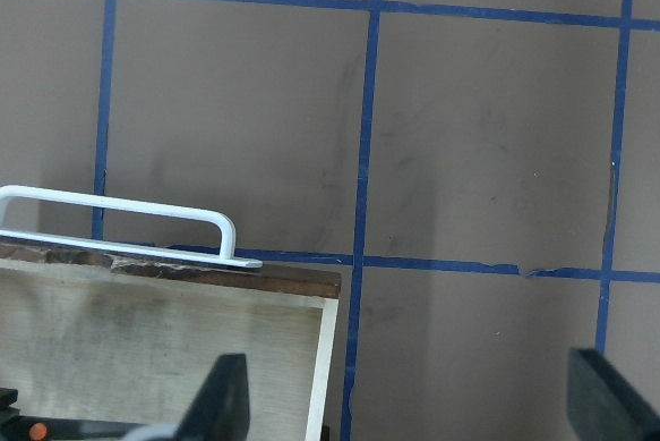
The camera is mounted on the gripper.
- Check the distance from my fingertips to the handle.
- 31.7 centimeters.
